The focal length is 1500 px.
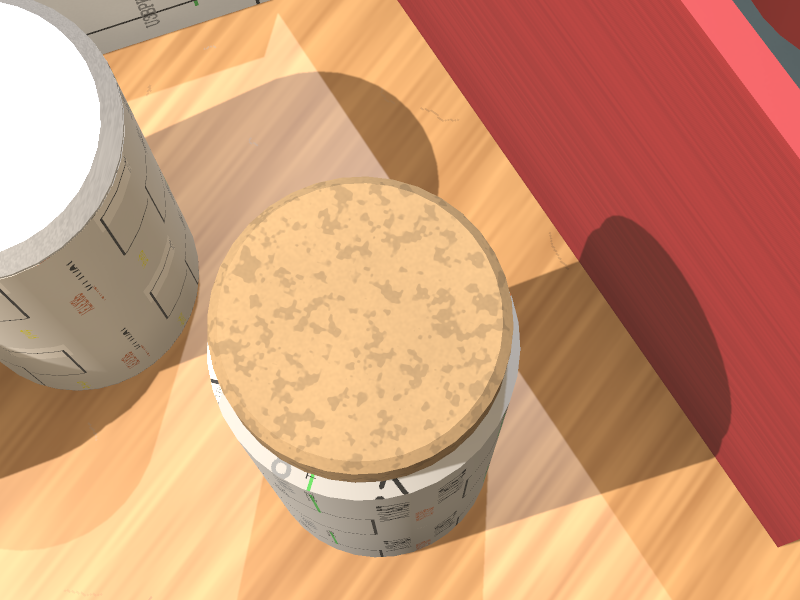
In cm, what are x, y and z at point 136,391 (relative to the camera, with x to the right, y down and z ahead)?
(-7.4, 2.6, 42.3)

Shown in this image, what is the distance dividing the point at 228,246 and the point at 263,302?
0.164 metres

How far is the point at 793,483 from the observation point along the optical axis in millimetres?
365

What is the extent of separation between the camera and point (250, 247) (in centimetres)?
27.5

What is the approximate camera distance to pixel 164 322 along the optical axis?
1.320 feet

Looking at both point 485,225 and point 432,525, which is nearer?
point 432,525

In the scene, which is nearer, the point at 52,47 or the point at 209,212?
the point at 52,47

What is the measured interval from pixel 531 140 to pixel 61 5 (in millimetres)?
135

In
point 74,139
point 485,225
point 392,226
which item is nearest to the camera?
point 392,226

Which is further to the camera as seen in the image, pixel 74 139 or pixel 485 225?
pixel 485 225

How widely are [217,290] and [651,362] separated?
0.181 m

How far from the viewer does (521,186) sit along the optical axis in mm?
437

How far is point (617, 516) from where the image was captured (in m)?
0.413

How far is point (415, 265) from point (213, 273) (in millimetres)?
167

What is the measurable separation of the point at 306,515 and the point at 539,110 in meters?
0.120

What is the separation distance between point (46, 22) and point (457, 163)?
0.153m

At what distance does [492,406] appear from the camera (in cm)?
28.5

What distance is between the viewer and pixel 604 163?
0.359 m

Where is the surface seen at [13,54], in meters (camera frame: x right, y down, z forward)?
(-0.082, -0.052, 0.317)

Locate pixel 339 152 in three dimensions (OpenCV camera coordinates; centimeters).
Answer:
(-1.8, -4.3, 44.1)

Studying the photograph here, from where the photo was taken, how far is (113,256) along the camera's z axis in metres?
0.338

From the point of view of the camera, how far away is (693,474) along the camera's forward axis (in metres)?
0.416

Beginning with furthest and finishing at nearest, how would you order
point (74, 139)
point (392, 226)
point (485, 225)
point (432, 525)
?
point (485, 225), point (432, 525), point (74, 139), point (392, 226)
